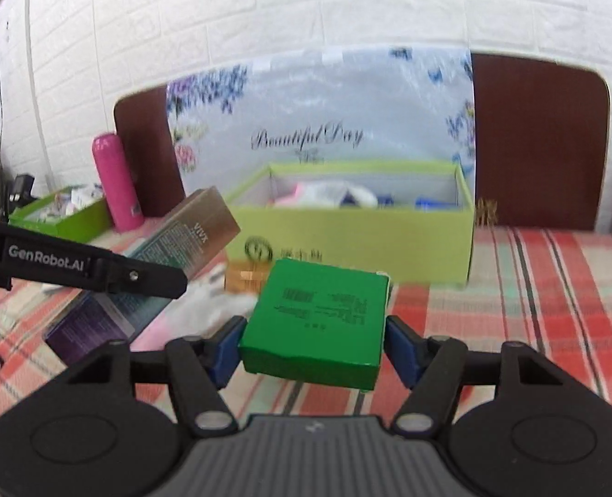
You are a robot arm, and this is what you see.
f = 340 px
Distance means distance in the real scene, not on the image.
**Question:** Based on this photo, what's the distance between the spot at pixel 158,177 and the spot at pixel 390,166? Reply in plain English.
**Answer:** Measured in 3D, the distance from the spot at pixel 158,177 to the spot at pixel 390,166 is 42.9 cm.

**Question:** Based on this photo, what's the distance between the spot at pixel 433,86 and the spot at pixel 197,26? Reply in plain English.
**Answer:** Measured in 3D, the distance from the spot at pixel 433,86 to the spot at pixel 197,26 is 38.9 cm.

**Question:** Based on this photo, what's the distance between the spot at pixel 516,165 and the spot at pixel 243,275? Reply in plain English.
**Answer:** Measured in 3D, the distance from the spot at pixel 516,165 to the spot at pixel 243,275 is 37.9 cm.

